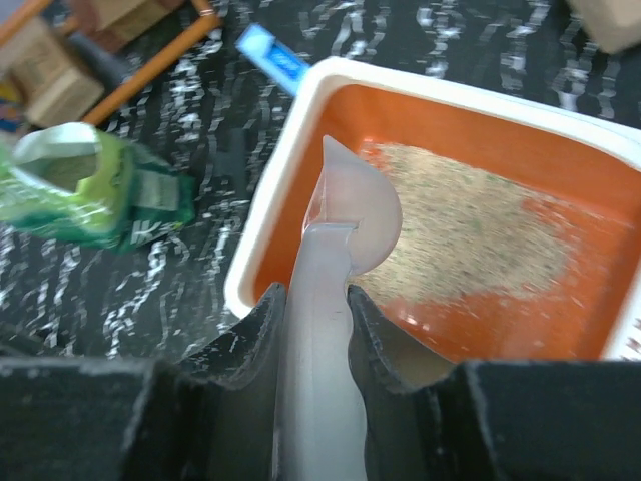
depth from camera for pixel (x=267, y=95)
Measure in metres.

Around 0.535 m

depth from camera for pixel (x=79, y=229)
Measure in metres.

Around 0.454 m

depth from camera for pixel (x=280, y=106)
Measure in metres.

Around 0.528 m

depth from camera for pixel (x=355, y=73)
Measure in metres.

Around 0.324 m

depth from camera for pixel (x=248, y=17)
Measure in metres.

Around 0.555 m

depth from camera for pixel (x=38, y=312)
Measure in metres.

Around 0.614 m

